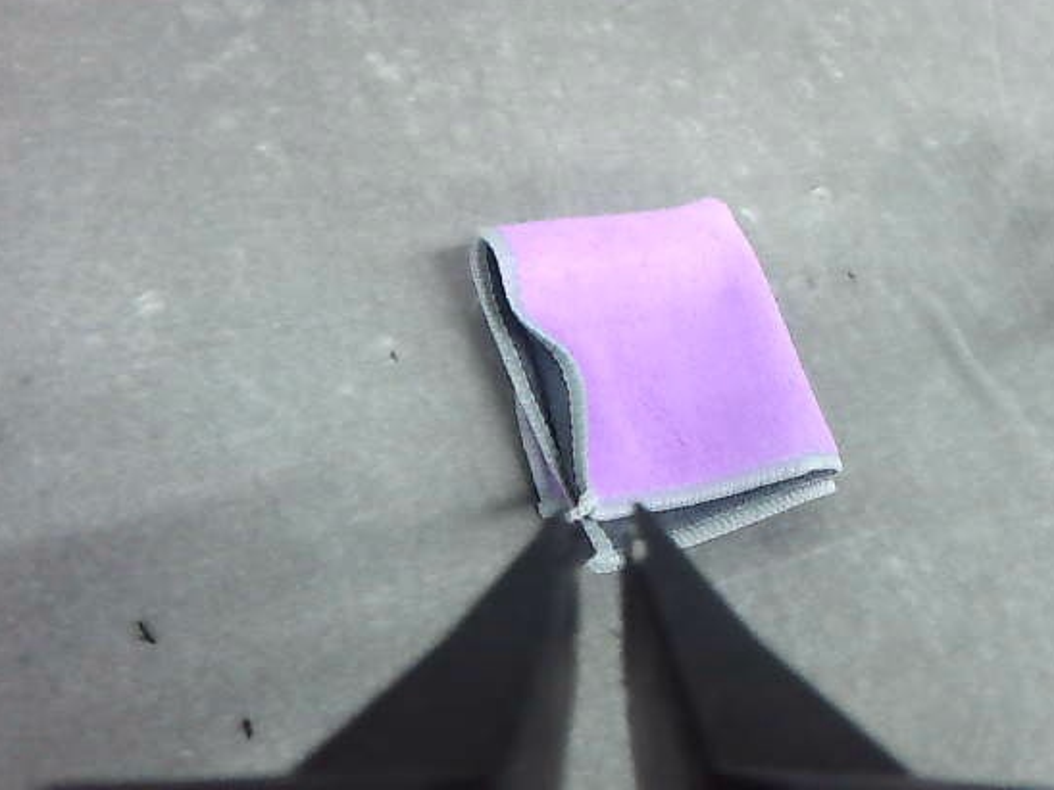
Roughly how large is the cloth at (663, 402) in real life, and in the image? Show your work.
Real size ≈ 12.5 cm
Endpoints: (605, 215), (706, 538)
Size in pixels = √((706 − 605)² + (538 − 215)²) = 338 px
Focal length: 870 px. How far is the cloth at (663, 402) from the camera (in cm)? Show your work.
Distance = focal length × real size / size in pixels = 870 × 12.5 / 338 = 32.2 cm
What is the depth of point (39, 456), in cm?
25.9
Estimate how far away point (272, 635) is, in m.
0.26
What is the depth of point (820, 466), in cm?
33.7
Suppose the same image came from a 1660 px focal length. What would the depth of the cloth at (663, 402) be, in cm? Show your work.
Distance = focal length × real size / size in pixels = 1660 × 12.5 / 338 = 61.4 cm
